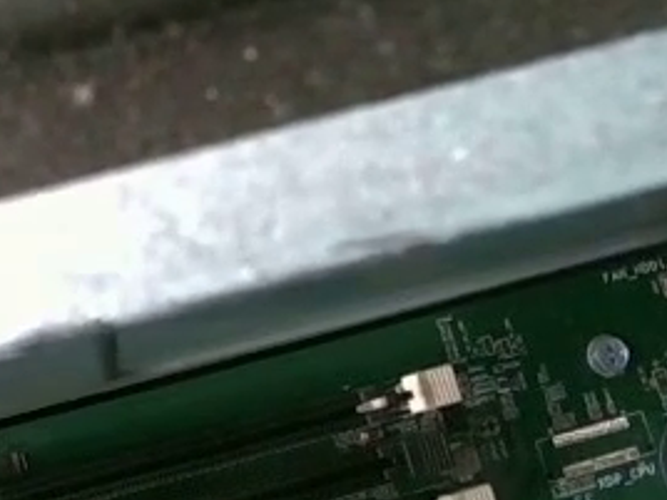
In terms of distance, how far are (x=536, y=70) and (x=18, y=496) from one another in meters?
0.152

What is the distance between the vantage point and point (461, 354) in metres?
0.191

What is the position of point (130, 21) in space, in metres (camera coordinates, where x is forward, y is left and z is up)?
(0.034, 0.007, 0.008)

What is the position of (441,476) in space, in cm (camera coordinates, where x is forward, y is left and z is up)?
(18.3, -1.9, -4.1)

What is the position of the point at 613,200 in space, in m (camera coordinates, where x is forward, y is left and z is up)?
(0.039, -0.010, 0.002)

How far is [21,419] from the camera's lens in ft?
0.563

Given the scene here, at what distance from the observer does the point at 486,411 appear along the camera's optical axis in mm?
190

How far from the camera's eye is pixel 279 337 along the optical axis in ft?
0.576

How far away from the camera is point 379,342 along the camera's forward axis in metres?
0.187

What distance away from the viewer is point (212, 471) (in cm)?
17.4

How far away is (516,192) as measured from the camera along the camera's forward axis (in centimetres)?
3.7

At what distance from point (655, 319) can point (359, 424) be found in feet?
0.203

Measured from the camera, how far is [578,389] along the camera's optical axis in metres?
0.194

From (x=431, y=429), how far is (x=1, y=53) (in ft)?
0.523

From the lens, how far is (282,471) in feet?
0.579
